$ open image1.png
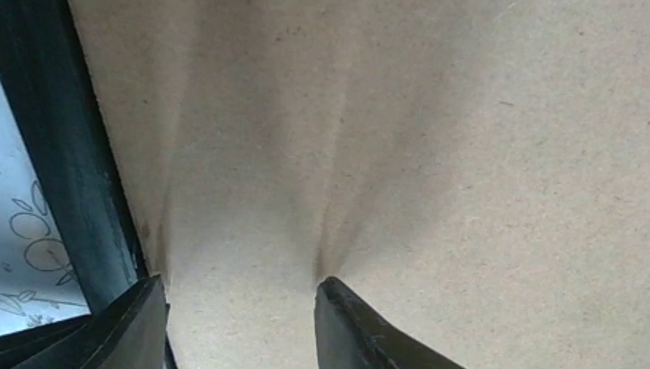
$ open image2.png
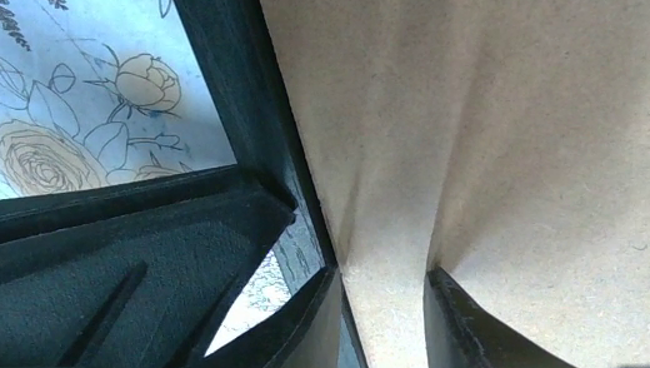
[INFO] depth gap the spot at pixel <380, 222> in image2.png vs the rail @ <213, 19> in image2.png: 2.5 cm
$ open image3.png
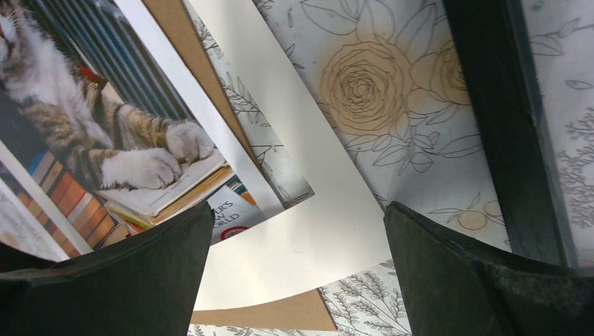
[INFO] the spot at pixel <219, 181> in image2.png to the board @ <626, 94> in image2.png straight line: 9.3 cm
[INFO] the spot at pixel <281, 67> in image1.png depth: 12.1 cm
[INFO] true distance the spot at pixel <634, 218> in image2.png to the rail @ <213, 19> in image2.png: 10.4 cm
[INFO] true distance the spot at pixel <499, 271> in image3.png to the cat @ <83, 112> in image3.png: 25.0 cm
